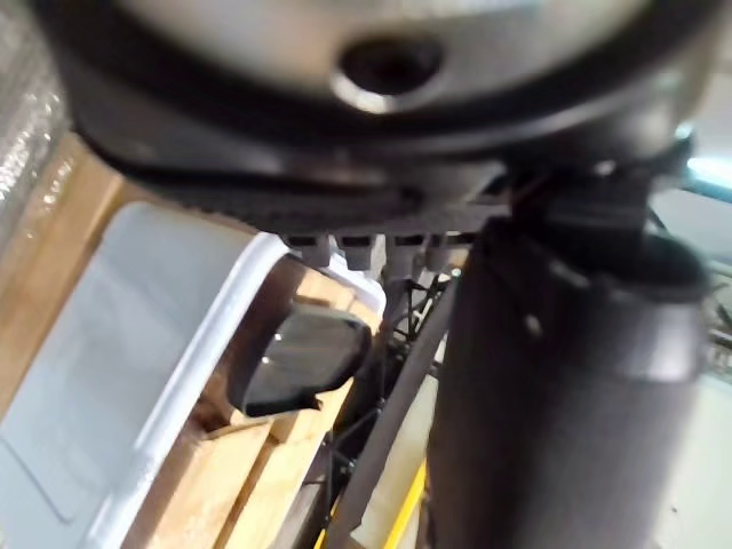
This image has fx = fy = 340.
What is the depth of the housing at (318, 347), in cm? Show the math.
True size ≈ 17.1 cm
Opposite edges: (280, 412), (341, 311)
Apparent size = sqrt((341 - 280)^2 + (412 - 311)^2) = 118 px
Distance from the camera = focal length * true size / apparent size = 340 * 17.1 / 118 = 49.3 cm
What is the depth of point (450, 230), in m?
0.082
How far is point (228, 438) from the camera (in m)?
0.475
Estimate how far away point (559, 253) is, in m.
0.051
